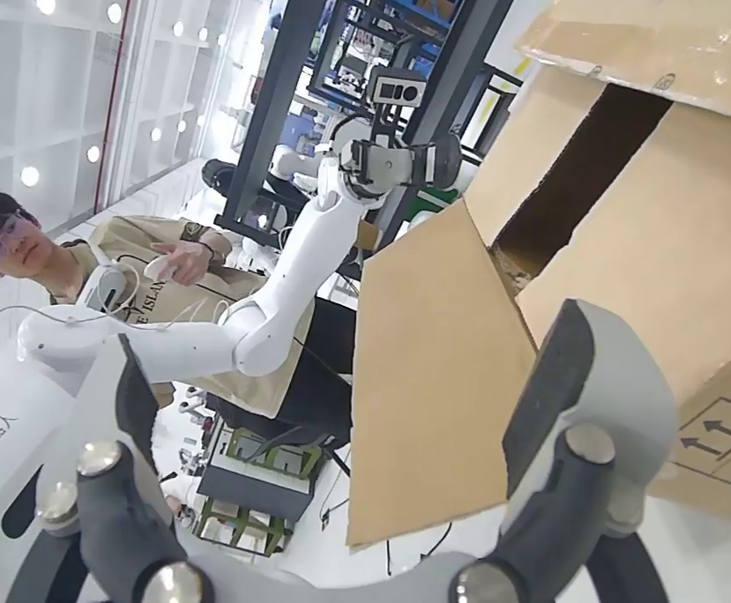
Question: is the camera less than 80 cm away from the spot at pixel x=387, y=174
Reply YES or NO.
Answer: YES.

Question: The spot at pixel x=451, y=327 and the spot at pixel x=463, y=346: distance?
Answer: Approx. 2.1 cm.

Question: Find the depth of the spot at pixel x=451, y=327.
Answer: Approx. 28.0 cm.

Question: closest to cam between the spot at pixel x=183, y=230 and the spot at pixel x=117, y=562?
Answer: The spot at pixel x=117, y=562.

